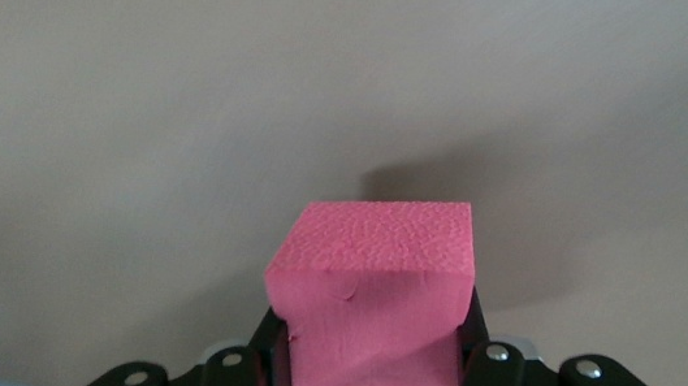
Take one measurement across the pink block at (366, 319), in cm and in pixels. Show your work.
Real size ≈ 4.7 cm
Edge pixels: (286, 319), (462, 319)
Size in pixels = 462 - 286 = 176 px
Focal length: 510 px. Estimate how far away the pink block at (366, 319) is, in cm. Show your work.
Depth = focal length * real size / size in pixels = 510 * 4.7 / 176 = 13.6 cm
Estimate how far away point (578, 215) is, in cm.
20.4
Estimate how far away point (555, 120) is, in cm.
20.1
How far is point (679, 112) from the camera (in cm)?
19.6
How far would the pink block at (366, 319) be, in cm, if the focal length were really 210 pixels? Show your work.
Depth = focal length * real size / size in pixels = 210 * 4.7 / 176 = 5.6 cm
